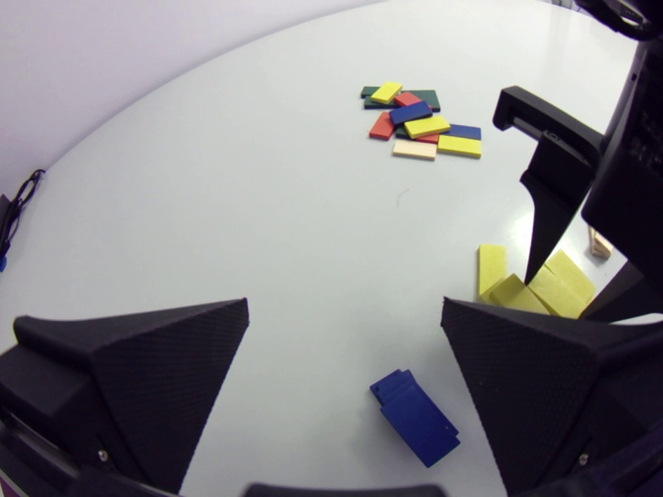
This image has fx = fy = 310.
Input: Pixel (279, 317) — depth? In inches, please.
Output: 8.4
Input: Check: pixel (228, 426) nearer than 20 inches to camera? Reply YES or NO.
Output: YES
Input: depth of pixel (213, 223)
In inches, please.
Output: 10.8
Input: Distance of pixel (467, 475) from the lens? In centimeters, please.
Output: 13.5
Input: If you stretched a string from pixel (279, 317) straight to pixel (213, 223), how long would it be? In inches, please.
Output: 4.6
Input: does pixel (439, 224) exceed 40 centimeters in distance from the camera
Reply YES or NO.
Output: NO
